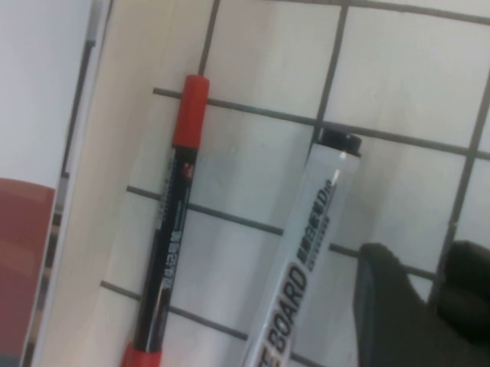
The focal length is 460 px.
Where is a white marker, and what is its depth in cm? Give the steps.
Pixel: (332, 164)
Edges: (280, 245), (324, 260)
Apparent span = √((324 − 280)² + (260 − 245)²) = 46 px
Physical span ≈ 1.5 cm
Depth = focal length × physical span / apparent span = 460 × 1.5 / 46 = 15.0 cm
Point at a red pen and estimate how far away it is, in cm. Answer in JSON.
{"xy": [143, 352], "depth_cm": 17.2}
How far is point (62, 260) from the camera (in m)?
0.157
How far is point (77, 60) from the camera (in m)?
0.149
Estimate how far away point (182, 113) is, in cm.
17.0
